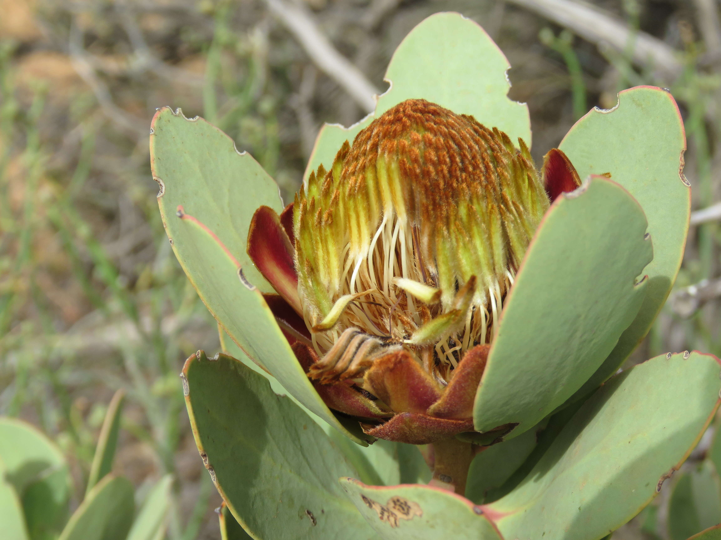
Distance (the red-brown velvety bract at (274, 254), the thick green stem at (451, 464)) (cm): 5
range the spot at (345, 399) to the orange-brown fuzzy flower dome at (412, 240) (cm): 3
depth at the spot at (332, 199) (cm): 17
